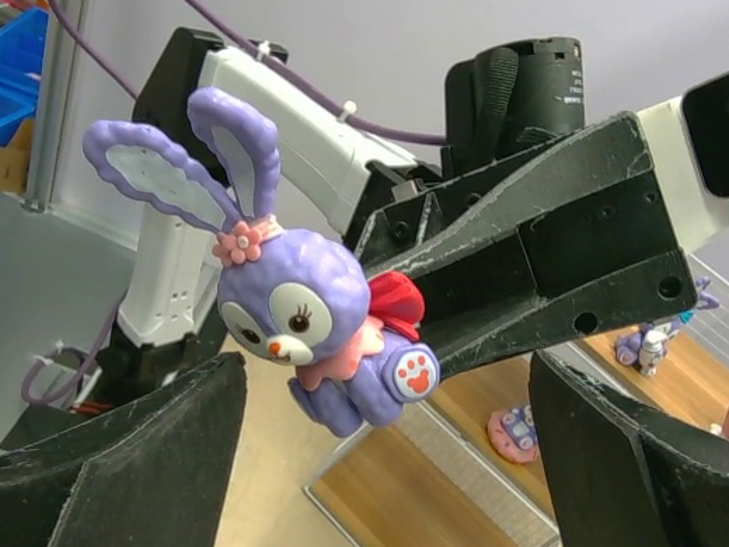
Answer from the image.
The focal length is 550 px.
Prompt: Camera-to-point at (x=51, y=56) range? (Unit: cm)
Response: 71.9 cm

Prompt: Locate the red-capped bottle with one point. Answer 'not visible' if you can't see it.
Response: not visible

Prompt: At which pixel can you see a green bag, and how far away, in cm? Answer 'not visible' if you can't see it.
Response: not visible

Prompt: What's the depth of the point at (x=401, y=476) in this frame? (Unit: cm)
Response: 77.8 cm

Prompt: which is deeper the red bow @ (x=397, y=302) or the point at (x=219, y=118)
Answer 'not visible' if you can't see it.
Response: the red bow @ (x=397, y=302)

